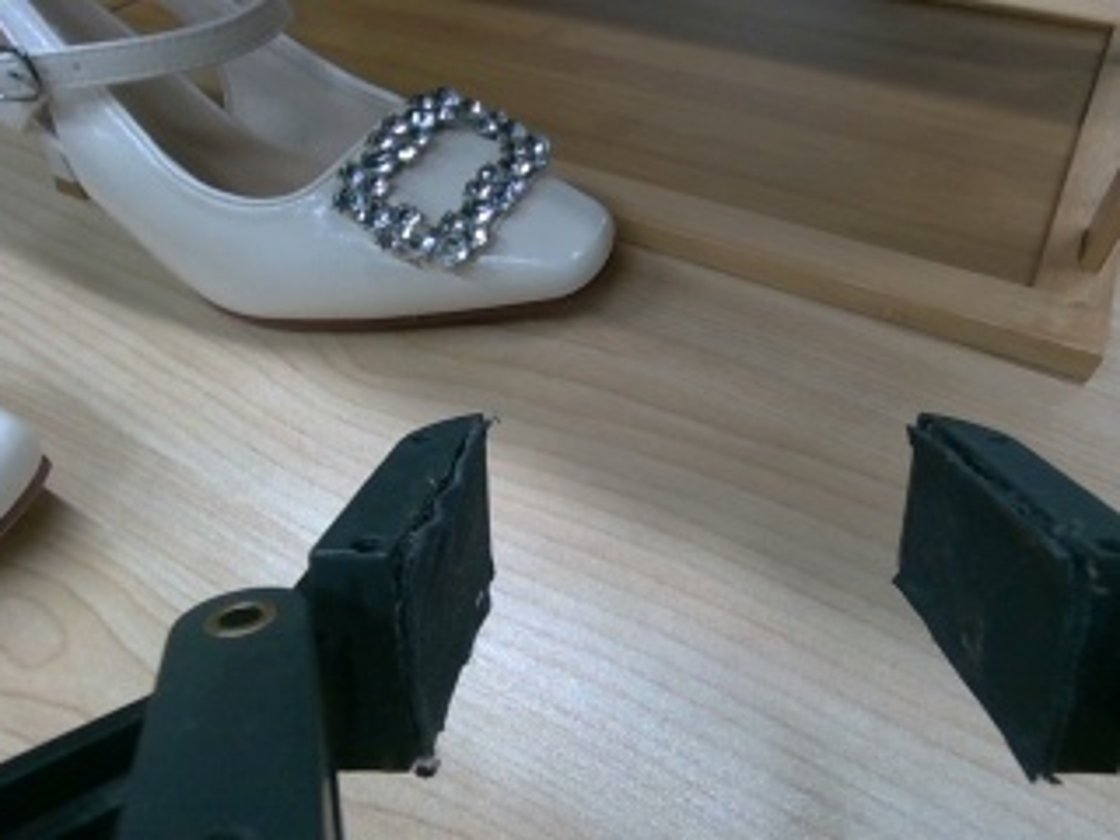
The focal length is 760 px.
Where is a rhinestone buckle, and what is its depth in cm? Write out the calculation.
Pixel: (439, 243)
Opposite edges: (378, 130), (499, 219)
Span in pixels = sqrt((499 - 378)**2 + (219 - 130)**2) = 150 px
Physical span ~ 4.0 cm
Distance = focal length * physical span / span in pixels = 760 * 4.0 / 150 = 20.3 cm
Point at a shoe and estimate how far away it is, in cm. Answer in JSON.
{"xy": [232, 215], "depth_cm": 19.0}
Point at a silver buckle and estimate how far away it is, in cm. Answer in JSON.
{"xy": [12, 78], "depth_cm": 18.1}
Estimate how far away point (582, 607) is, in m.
0.158
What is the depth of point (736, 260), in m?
0.223
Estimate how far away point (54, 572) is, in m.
0.168
